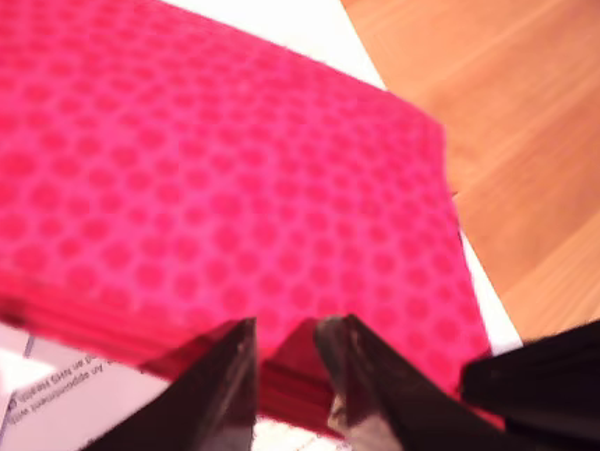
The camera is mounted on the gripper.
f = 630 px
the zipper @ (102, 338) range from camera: 0.132 meters
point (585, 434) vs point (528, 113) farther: point (528, 113)
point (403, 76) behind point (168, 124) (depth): 0.108 meters
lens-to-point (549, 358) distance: 0.144 meters
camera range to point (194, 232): 0.146 meters
